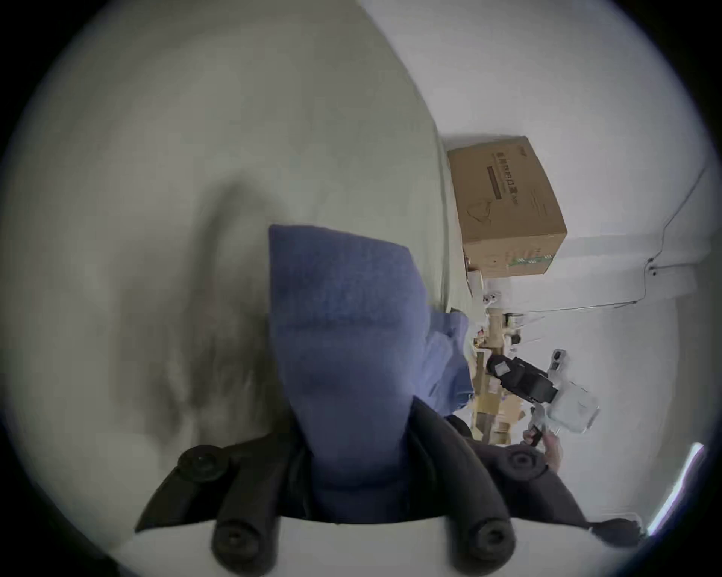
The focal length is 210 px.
Which one is more distant from the lens: pixel column 370, row 178 or pixel column 539, row 358?
That's pixel column 539, row 358.
whats closer to the camera pixel column 446, row 152 or pixel column 502, row 339
It looks like pixel column 446, row 152 is nearer.
What's the length of the vector from pixel column 539, row 358 to pixel column 435, row 426?
Roughly 2990 millimeters in a straight line.
How far is pixel column 438, row 126 to pixel column 446, row 152?
My estimate is 144 millimeters.
how far away is pixel column 461, row 242 from the camera in this shot
Close to 812 millimeters.
How far from pixel column 370, row 178 is pixel column 461, row 242?
approx 761 millimeters
